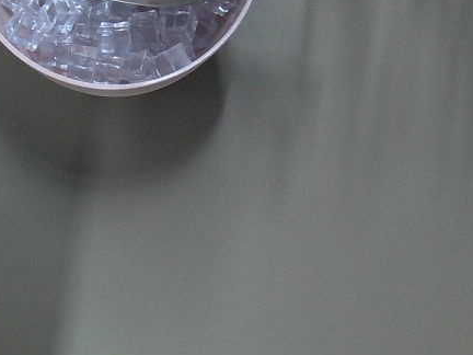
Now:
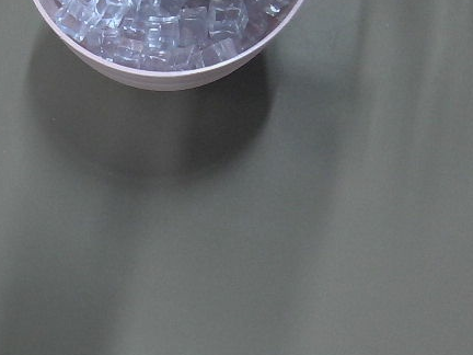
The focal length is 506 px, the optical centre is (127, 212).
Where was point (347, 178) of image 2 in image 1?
[299, 167]
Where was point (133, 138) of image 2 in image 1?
[92, 140]
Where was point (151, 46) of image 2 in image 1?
[104, 52]
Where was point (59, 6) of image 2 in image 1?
[10, 14]
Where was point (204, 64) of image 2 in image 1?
[158, 71]
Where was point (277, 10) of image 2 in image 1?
[225, 10]
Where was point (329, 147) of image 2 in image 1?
[281, 138]
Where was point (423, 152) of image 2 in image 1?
[368, 139]
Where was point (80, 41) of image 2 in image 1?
[33, 50]
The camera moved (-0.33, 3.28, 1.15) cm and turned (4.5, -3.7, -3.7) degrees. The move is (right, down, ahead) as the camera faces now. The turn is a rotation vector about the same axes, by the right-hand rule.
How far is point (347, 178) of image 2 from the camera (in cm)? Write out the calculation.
Match in image 1: (299, 167)
Lens distortion: small
Without the rotation = (299, 167) rotated by (-4.5, 3.7, 3.7) degrees = (337, 219)
Shift in y = 219 - 178 = 41 px
Pixels from centre = 219 - 212 = 7 px
Depth = (focal length * move down - pixels from centre * move ahead) / shift = (506 * 3.28 - 7 * 1.15) / 41 = (1659.68 - 8.05) / 41 = 1651.63 / 41 = 40.3 cm
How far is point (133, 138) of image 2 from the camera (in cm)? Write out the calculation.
Match in image 1: (92, 140)
Lens distortion: small
Without the rotation = (92, 140) rotated by (-4.5, 3.7, 3.7) degrees = (128, 179)
Shift in y = 179 - 138 = 41 px
Pixels from centre = 179 - 212 = -33 px
Depth = (focal length * move down - pixels from centre * move ahead) / shift = (506 * 3.28 - (-33) * 1.15) / 41 = (1659.68 - (-37.95)) / 41 = 1697.63 / 41 = 41.4 cm
